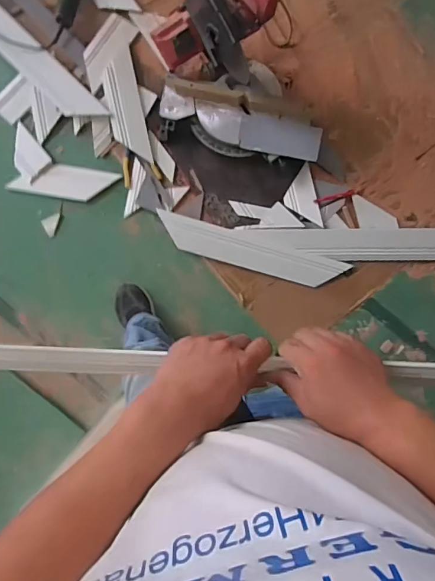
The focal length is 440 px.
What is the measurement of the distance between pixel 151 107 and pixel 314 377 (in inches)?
44.95

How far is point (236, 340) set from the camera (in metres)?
0.47

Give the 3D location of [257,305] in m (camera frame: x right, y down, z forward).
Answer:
(0.126, 0.045, 1.363)

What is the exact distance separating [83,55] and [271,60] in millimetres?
574

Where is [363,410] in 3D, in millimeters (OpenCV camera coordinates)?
(139, 113, 421)

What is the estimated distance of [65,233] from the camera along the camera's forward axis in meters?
1.39

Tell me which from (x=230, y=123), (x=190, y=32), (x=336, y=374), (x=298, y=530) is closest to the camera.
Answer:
(x=298, y=530)

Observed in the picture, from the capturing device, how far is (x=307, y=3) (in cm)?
136.0

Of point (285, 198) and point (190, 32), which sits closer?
point (190, 32)

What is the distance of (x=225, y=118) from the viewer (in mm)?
1275

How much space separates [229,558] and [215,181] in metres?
1.18

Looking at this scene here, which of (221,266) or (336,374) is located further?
(221,266)

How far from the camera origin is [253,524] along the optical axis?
28.2cm

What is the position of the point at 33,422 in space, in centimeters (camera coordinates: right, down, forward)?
(-55.9, 39.8, 140.6)

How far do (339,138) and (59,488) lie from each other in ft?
4.08

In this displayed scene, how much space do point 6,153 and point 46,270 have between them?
378mm

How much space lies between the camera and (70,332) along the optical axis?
54.34 inches

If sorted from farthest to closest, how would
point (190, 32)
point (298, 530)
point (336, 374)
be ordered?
point (190, 32) → point (336, 374) → point (298, 530)

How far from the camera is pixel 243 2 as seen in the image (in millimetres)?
1008

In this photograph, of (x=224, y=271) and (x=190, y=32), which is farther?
(x=224, y=271)

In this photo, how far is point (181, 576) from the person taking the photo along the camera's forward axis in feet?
0.86

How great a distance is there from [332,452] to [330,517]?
118 mm

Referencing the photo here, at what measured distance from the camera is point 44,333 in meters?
1.39
